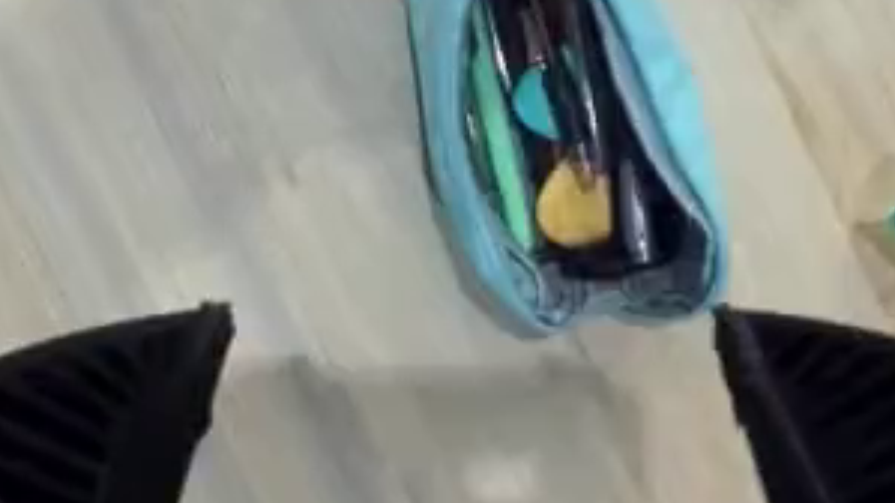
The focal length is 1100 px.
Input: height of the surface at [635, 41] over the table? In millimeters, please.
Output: 90 millimetres.
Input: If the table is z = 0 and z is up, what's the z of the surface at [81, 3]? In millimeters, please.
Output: 0 millimetres.
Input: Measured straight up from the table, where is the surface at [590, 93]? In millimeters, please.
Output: 43 millimetres.
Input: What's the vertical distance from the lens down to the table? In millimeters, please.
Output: 461 millimetres.
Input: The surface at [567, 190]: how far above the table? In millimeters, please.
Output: 30 millimetres.
